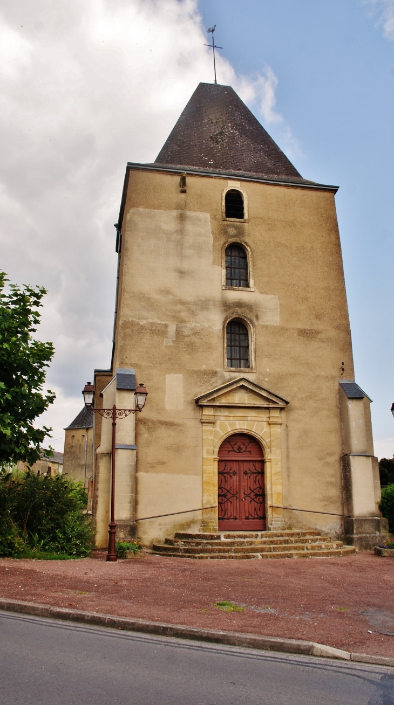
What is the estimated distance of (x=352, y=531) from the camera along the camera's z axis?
570 inches

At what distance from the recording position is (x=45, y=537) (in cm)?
1184

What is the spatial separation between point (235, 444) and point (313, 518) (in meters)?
2.94

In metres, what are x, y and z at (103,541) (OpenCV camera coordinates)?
(-2.42, 4.88, 13.73)

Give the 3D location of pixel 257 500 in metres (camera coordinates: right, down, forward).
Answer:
(1.71, 4.17, 14.97)

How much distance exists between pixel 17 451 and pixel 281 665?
7.78m

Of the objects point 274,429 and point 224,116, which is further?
point 224,116

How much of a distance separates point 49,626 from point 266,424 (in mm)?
10366

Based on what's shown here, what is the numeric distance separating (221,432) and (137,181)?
834cm

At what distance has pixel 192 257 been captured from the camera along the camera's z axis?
16422 millimetres

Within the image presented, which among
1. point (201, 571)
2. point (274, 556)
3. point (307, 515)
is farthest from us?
point (307, 515)

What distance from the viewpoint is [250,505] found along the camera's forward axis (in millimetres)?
14883

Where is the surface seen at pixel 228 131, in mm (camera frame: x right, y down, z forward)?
(1153, -8213, 19781)

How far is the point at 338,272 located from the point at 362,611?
39.4ft

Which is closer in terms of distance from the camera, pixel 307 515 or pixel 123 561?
pixel 123 561

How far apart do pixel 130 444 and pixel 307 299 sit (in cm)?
719

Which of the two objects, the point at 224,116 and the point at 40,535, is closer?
the point at 40,535

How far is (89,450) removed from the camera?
27.5 meters

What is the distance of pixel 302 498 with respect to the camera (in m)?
14.9

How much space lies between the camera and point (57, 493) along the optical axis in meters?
12.4

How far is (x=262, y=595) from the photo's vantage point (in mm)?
7855

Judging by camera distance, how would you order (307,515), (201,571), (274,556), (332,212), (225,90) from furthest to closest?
(225,90) → (332,212) → (307,515) → (274,556) → (201,571)

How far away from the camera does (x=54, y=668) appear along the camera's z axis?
4328mm
